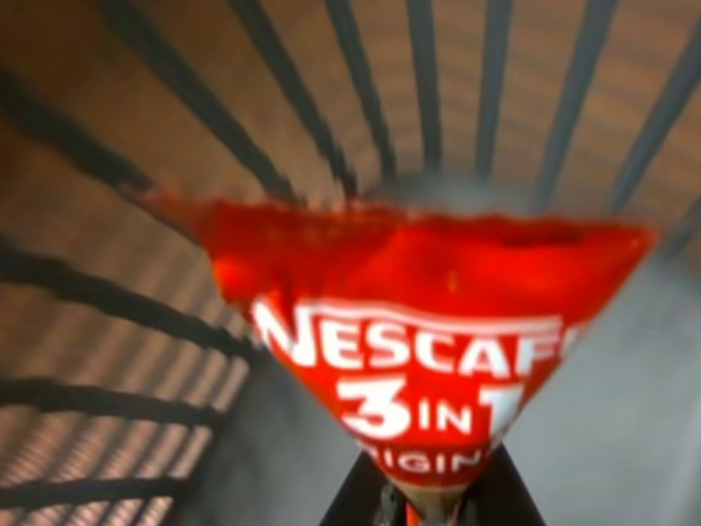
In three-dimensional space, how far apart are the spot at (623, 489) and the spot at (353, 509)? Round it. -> 0.29 m
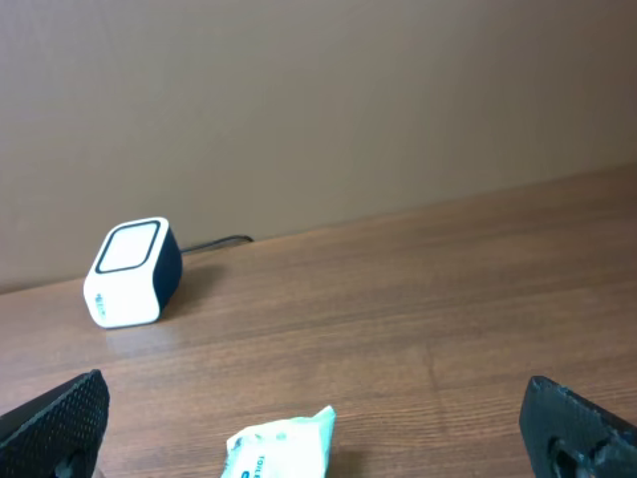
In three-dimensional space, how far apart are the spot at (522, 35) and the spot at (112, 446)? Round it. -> 0.61 m
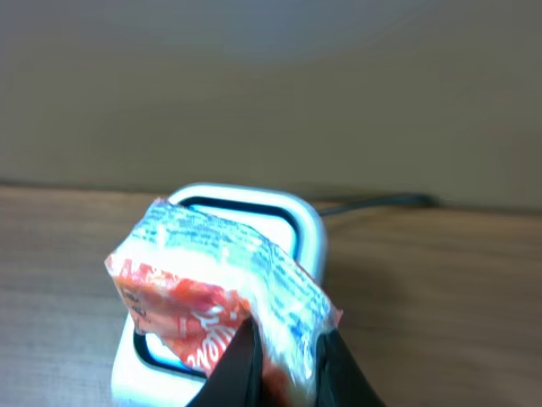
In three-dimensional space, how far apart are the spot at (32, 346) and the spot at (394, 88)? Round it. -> 0.29 m
